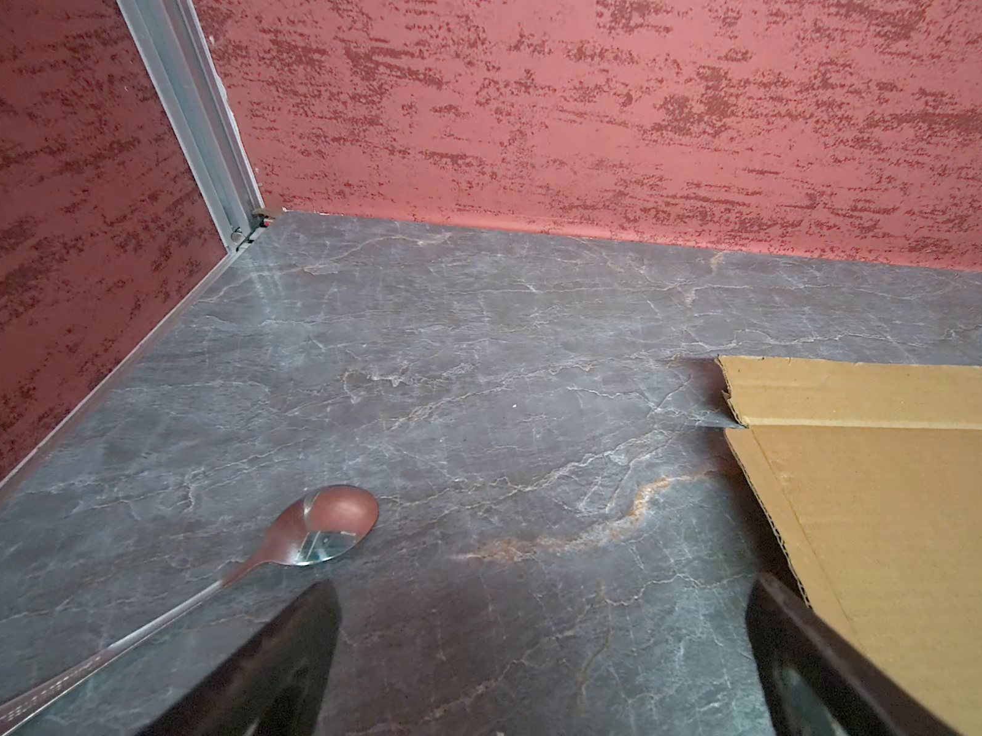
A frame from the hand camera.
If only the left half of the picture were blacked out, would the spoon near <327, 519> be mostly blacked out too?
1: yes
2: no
1
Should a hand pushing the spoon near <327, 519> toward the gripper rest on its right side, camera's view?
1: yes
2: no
2
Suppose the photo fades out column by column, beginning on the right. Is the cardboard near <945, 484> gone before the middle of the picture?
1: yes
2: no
1
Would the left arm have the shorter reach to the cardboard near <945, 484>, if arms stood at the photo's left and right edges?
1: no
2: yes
1
